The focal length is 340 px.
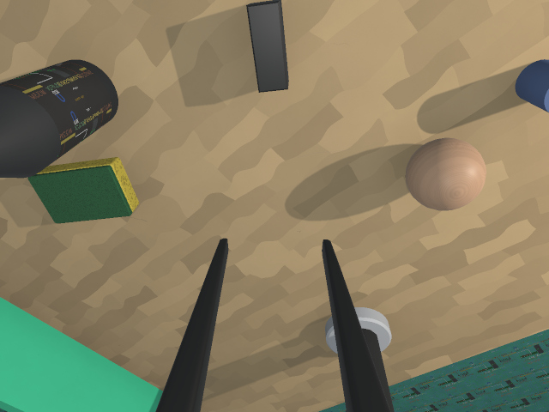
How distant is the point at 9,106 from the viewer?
8.63 inches

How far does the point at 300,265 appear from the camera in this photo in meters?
0.433

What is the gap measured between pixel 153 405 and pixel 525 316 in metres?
0.593

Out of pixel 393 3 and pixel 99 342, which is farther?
pixel 99 342

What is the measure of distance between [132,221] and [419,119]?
1.097ft

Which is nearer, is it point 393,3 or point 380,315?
point 393,3

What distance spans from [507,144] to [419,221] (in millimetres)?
113

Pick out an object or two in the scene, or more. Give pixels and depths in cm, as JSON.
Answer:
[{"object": "bottle", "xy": [51, 114], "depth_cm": 24.3}, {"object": "ball", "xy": [445, 174], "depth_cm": 28.6}, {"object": "block", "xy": [268, 45], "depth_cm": 26.6}, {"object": "sponge", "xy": [86, 190], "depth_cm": 35.8}]

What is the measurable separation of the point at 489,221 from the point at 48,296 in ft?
1.925

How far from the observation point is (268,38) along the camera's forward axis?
0.865ft

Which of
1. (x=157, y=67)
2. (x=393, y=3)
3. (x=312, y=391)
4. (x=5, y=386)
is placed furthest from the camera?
(x=312, y=391)

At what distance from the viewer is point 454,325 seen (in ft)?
1.566

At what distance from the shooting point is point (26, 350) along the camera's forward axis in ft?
1.607

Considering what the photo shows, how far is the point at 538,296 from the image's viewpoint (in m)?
0.438

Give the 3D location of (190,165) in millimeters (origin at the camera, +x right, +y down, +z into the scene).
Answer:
(-89, -43, 364)

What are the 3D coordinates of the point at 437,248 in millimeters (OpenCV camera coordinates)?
(192, 50, 406)

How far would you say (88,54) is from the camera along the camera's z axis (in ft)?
1.015

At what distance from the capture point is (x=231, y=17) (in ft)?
0.940
